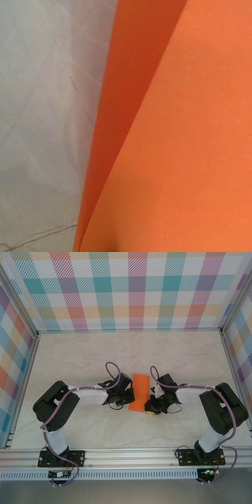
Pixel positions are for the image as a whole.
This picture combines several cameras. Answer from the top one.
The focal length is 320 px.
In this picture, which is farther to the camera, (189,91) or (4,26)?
(189,91)

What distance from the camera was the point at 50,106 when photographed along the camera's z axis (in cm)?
7.8

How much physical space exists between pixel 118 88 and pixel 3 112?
0.030 meters

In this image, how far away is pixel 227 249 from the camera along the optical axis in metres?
0.116

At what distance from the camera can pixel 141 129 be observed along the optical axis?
9.0cm

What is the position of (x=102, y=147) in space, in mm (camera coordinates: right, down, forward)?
(-6, 6, 86)

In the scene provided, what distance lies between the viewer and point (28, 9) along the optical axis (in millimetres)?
74

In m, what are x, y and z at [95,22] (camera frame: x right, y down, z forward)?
(-0.008, -0.026, 0.083)

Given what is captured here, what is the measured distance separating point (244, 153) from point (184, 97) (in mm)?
34

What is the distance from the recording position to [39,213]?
0.079 meters

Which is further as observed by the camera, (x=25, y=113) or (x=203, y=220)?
(x=203, y=220)

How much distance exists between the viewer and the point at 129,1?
8.5cm

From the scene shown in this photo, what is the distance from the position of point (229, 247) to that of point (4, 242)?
81 mm

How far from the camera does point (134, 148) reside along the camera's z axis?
3.54 inches

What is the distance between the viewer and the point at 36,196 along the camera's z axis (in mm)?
78
